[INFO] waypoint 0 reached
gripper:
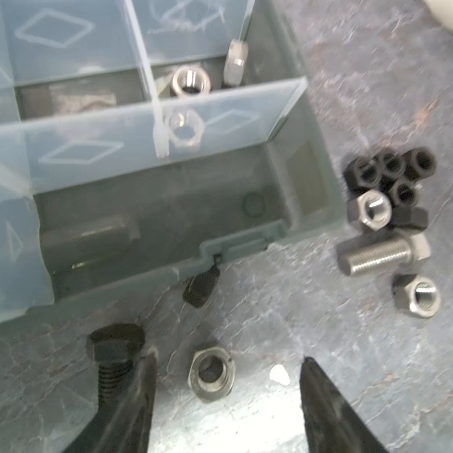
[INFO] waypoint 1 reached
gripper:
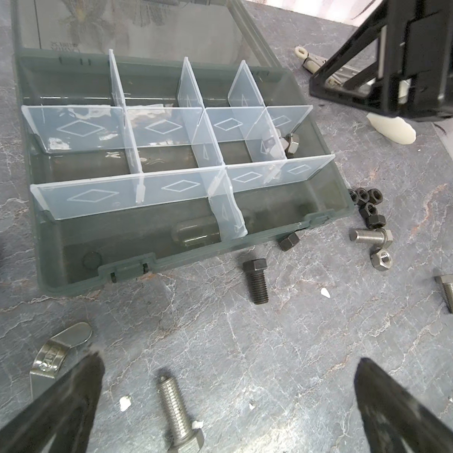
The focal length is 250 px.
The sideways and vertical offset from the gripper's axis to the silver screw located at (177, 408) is 3.7cm left and 11.7cm down.
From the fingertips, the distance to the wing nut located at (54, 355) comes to 14.9cm.
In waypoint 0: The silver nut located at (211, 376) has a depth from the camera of 14.0cm.
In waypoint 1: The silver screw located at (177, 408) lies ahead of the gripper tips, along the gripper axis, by 5.3cm.
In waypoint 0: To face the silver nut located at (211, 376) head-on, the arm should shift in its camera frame down.
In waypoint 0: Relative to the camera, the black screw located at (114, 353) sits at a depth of 11.3cm.
